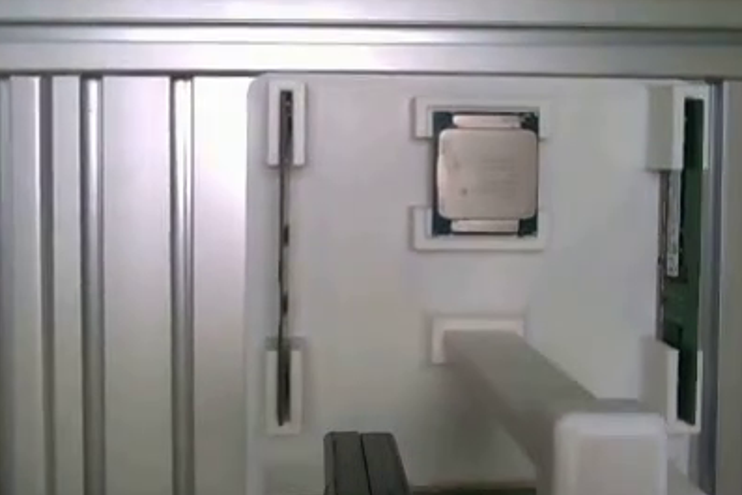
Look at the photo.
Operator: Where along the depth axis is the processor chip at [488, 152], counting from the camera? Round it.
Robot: 31 cm from the camera.
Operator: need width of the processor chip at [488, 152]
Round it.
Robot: 4 cm wide.
